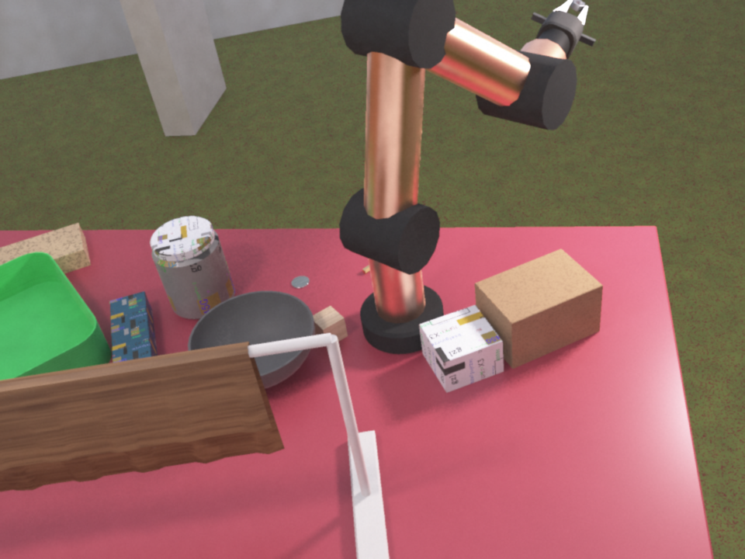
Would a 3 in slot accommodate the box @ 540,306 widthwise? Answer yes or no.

No

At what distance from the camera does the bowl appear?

39.7 in

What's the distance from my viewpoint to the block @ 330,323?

38.2 in

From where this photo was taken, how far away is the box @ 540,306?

34.8 in

